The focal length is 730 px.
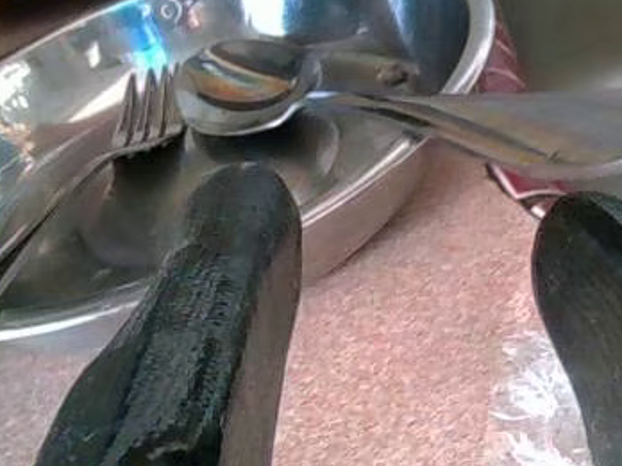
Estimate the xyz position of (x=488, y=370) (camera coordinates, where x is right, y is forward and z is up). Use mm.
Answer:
(31, 125, -24)

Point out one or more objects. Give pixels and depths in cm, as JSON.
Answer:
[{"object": "spoon", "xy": [340, 97], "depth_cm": 18.8}, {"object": "fork", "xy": [140, 115], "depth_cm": 22.2}]

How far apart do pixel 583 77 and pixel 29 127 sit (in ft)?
0.99

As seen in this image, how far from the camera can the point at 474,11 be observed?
16.3cm

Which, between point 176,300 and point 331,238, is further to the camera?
point 331,238

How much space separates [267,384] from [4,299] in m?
0.10

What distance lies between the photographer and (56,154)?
8.61 inches

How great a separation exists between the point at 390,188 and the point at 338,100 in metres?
0.06

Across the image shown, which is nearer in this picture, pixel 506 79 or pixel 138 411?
pixel 138 411

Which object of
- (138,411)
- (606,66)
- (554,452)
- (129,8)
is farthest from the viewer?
(606,66)

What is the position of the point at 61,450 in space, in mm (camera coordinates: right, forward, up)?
(-20, 61, -17)

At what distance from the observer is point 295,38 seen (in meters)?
0.23

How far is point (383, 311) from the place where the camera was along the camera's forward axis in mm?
143

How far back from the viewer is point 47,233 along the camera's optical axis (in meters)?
0.19

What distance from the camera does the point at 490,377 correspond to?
12.4cm

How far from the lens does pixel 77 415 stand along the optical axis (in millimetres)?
64

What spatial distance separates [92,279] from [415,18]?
0.11 meters

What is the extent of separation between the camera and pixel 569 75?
0.39 m
